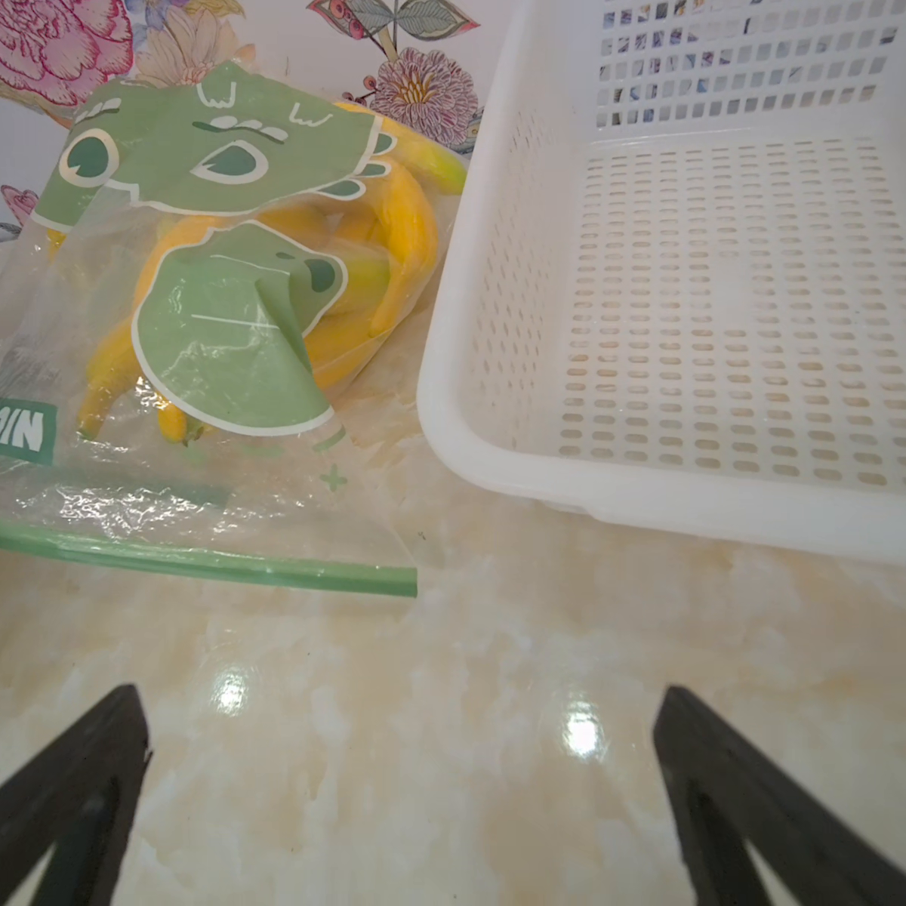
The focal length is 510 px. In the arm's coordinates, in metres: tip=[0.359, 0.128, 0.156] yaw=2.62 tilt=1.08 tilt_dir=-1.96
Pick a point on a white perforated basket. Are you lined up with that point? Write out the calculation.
White perforated basket: pixel (641, 510)
Spot straight below the gripper: (493, 769)
Error right in the image ≈ 0.060 m
Error up in the image ≈ 0.055 m
Image right, in the arm's axes = (cos(yaw), sin(yaw)) = (cos(2.62), sin(2.62)) = (-0.867, 0.498)
Image up, in the arm's axes = (-sin(yaw), cos(yaw)) = (-0.498, -0.867)
Move = error right × image right + error up × image up = 0.060 × (-0.867, 0.498) + 0.055 × (-0.498, -0.867) = (-0.079, -0.018) m
Goal = tip + move = (0.359, 0.128) + (-0.079, -0.018) = (0.280, 0.110) m
Length of the move = √((-0.079)² + (-0.018)²) = 0.081 m
Lined up (within 0.02 m)? 0.081 ≥ 0.02, so no
